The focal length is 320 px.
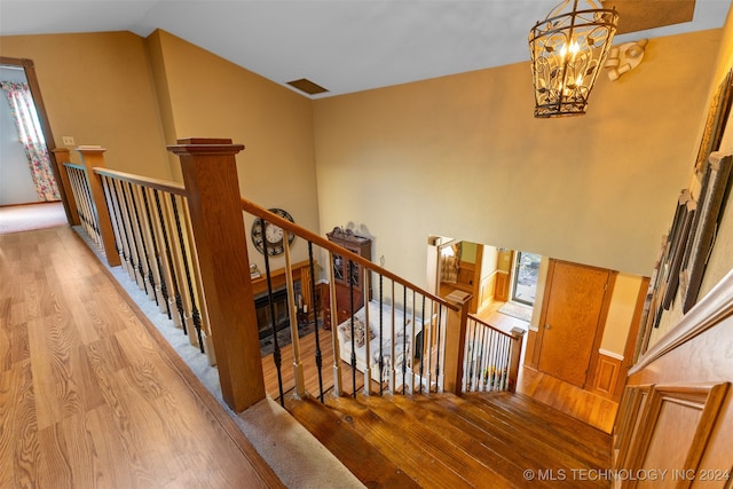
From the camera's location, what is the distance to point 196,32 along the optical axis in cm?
436

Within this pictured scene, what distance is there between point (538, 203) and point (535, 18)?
73.4 inches

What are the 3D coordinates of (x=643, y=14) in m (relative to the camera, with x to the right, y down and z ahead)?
(2.25, -1.87, 2.61)

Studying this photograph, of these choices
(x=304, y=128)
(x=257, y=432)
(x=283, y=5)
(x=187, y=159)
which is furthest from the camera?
(x=304, y=128)

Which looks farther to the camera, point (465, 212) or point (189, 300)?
point (465, 212)

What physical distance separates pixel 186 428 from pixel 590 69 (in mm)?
2416

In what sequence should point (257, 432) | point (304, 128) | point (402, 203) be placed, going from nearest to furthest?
point (257, 432) → point (402, 203) → point (304, 128)

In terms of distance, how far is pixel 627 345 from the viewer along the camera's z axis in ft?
14.2

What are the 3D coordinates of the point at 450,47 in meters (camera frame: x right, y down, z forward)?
(0.95, -2.23, 3.62)

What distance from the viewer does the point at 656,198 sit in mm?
3088

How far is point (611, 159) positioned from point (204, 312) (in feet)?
12.7

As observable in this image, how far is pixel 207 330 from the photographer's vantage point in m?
1.43

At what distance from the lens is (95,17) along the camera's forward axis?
3.89 meters

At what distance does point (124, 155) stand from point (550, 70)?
563 centimetres

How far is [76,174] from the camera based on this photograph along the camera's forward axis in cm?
320

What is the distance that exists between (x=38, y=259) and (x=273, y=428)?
9.62 ft

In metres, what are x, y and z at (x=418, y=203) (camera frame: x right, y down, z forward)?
(0.81, -0.64, 5.01)

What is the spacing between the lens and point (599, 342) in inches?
180

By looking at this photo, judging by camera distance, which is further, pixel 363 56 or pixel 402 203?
pixel 402 203

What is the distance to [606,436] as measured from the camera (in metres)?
2.61

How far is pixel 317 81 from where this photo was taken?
17.1ft

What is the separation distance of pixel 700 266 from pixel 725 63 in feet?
5.30

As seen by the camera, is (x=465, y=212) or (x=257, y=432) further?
(x=465, y=212)
